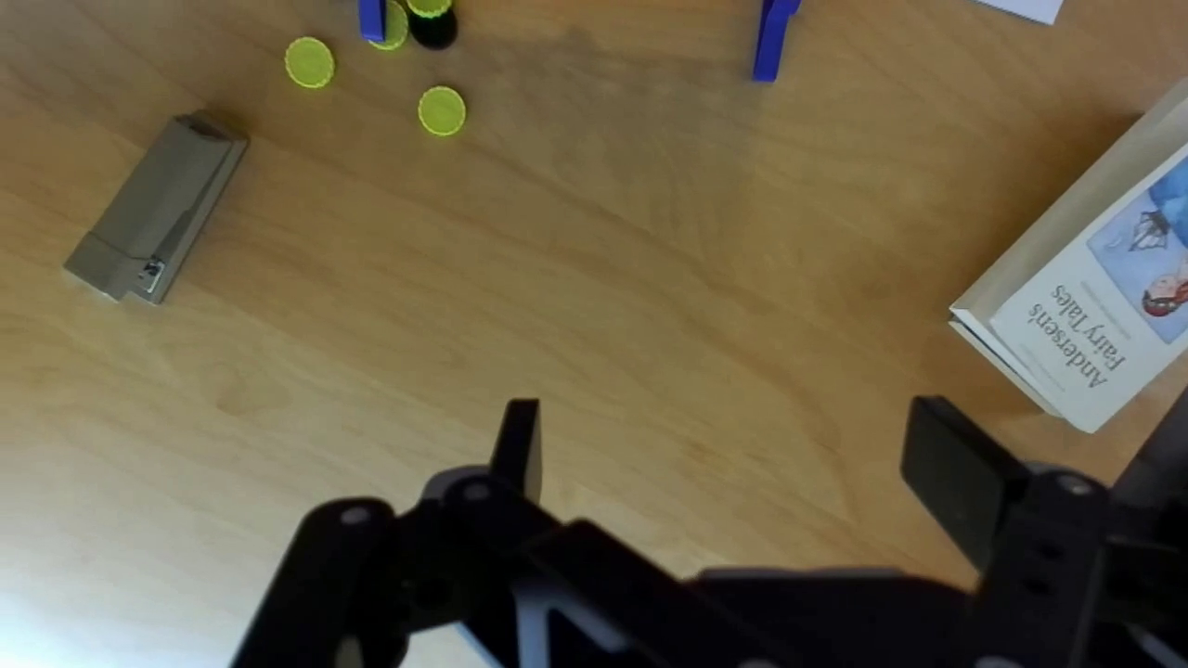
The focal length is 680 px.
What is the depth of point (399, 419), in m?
0.52
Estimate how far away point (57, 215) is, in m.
0.48
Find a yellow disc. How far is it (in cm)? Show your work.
Position in the image: (307, 54)
Endpoints: (309, 37), (309, 87)
Apparent size = 87 - 37 = 50 px
True size: about 3.2 cm
Distance = focal length * true size / apparent size = 680 * 3.2 / 50 = 43.5 cm
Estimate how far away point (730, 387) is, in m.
0.51
